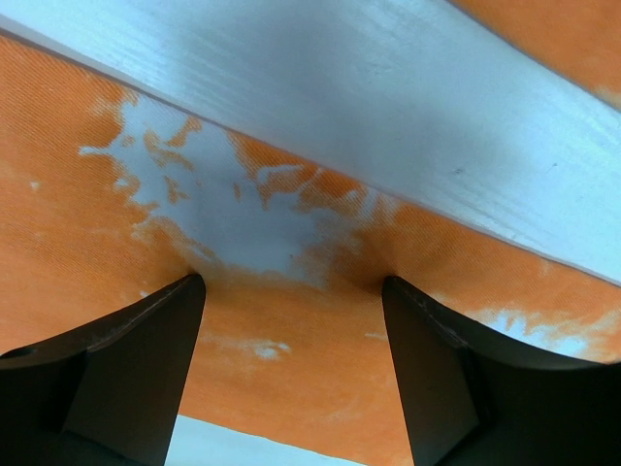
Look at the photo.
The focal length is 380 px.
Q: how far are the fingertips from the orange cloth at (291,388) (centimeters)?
6.9 cm
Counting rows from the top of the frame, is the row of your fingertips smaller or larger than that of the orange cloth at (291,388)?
smaller
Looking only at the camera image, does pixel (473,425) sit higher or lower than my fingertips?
lower
